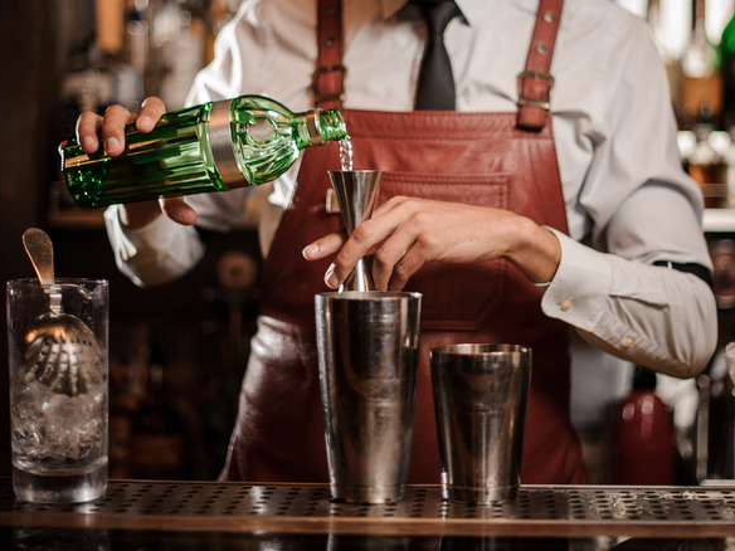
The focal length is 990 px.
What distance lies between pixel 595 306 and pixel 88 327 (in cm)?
64

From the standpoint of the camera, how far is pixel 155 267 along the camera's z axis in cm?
152

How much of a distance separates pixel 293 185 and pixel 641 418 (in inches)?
43.6

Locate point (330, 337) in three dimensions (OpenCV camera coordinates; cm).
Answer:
(-3, 5, 86)

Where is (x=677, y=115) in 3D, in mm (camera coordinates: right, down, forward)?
(739, -383, 2327)

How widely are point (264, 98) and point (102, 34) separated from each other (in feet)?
5.35

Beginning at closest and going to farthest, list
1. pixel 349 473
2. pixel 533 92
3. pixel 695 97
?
pixel 349 473, pixel 533 92, pixel 695 97

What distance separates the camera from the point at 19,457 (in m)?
0.91

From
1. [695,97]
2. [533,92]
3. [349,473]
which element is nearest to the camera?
[349,473]

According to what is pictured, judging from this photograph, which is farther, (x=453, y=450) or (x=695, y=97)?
(x=695, y=97)

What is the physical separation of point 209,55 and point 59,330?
167cm

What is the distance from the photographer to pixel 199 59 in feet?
7.80

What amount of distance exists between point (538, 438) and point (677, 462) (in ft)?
3.33

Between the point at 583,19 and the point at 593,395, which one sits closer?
the point at 583,19

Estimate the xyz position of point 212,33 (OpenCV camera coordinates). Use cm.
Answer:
(-39, -61, 250)

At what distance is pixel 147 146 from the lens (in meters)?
1.10

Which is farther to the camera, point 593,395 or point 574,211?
point 593,395

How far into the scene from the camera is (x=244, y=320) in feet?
7.82

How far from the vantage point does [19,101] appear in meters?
2.37

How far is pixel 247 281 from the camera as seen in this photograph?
8.13ft

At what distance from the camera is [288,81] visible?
149cm

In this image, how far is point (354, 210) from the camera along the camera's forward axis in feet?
3.30

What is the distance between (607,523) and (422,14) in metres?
0.90
